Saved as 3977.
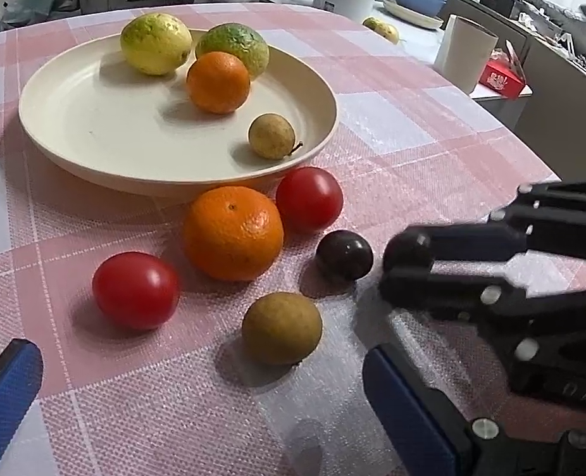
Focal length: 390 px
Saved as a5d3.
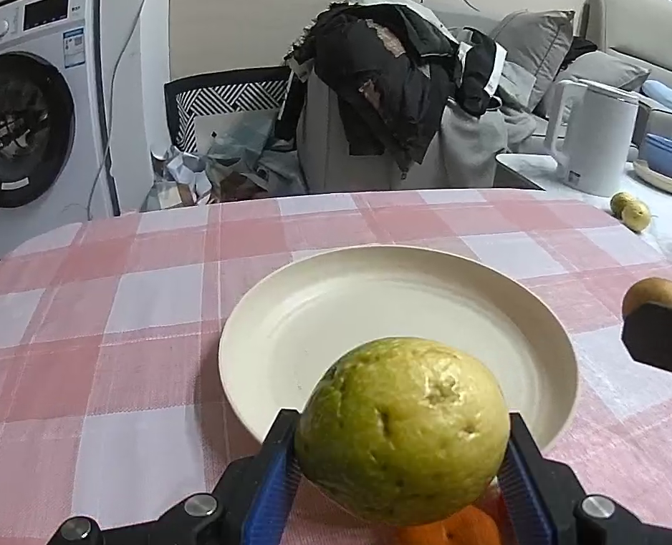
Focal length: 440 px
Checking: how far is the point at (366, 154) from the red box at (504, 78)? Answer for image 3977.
Around 0.708 meters
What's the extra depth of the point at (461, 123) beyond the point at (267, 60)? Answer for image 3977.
Around 0.077 meters
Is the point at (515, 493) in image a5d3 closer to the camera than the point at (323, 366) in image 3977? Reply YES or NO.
YES
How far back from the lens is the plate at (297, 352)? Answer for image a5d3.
Around 0.259 meters
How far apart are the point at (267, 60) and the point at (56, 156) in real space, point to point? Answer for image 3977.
Around 0.167 meters
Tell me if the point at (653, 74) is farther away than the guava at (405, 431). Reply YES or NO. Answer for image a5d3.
YES
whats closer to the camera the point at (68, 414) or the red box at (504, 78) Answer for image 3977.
The point at (68, 414)
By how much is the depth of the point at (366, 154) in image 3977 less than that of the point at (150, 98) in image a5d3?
1.059 meters
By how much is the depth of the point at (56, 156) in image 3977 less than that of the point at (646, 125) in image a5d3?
1.165 meters
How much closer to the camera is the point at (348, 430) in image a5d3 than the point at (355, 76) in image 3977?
0.251 meters
